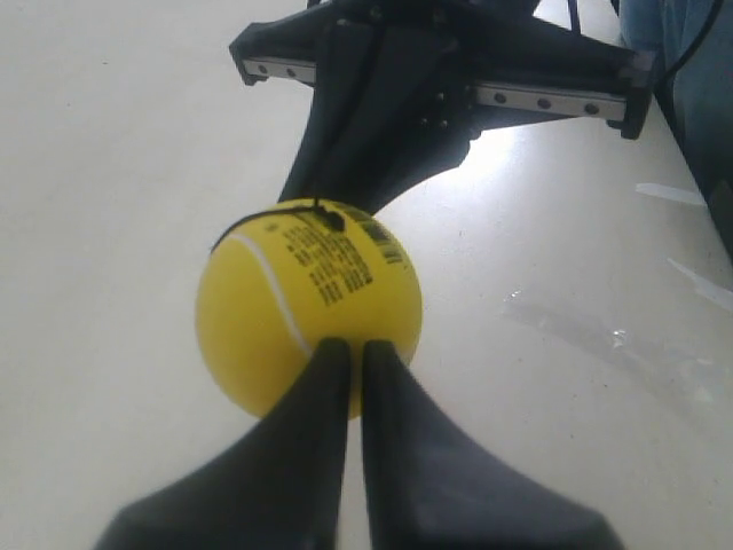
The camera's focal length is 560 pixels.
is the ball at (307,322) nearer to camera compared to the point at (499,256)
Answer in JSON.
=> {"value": true}
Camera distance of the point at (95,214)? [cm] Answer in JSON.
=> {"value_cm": 35.2}
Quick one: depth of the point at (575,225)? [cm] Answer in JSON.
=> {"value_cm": 40.0}
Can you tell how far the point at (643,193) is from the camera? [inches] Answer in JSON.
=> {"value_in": 17.5}
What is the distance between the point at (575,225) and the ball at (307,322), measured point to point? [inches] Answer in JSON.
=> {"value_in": 12.7}
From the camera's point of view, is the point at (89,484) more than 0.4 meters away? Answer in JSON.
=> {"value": false}
